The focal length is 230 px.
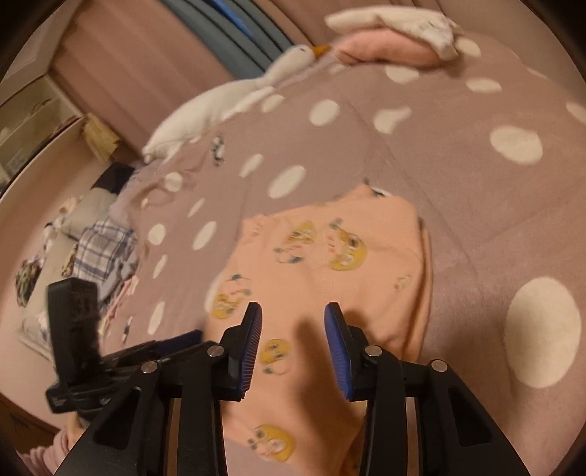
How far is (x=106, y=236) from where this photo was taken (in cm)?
87.6

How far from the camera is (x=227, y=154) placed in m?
0.547

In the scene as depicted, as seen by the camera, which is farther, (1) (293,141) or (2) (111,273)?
(2) (111,273)

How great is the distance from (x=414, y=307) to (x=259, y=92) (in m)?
0.789

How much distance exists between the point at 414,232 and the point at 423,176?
88 mm

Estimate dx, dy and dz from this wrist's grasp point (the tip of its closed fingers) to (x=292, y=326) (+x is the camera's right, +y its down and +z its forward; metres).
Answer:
(-0.001, 0.017, 0.026)

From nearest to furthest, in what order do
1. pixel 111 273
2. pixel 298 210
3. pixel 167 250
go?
1. pixel 298 210
2. pixel 167 250
3. pixel 111 273

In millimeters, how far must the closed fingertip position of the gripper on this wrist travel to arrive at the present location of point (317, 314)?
27

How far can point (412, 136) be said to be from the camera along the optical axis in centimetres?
22.2

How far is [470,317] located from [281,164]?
37.2 centimetres

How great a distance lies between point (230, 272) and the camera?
0.771ft

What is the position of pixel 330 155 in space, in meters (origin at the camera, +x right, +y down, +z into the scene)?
(0.056, -0.140, 0.307)

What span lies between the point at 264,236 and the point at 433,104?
1.011 feet

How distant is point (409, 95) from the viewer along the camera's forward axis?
0.273 meters

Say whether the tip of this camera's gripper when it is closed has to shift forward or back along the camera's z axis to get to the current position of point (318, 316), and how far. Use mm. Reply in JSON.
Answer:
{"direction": "forward", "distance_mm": 21}

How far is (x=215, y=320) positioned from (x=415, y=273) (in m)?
0.178

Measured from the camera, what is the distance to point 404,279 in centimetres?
12.8

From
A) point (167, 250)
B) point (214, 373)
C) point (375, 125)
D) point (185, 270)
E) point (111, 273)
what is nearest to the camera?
point (214, 373)

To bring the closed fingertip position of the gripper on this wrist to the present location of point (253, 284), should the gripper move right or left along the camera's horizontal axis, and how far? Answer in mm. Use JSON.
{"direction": "left", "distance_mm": 37}

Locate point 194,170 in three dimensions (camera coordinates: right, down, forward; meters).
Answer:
(-0.301, -0.246, 0.617)

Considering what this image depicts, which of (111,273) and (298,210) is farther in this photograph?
(111,273)

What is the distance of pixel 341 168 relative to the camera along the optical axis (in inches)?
10.60

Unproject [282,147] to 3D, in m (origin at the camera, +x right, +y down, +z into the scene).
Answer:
(-0.020, -0.212, 0.430)

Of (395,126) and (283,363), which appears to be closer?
(283,363)

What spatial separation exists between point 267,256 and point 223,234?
0.579ft

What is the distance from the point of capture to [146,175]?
1001 mm

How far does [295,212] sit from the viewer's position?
23.5 centimetres
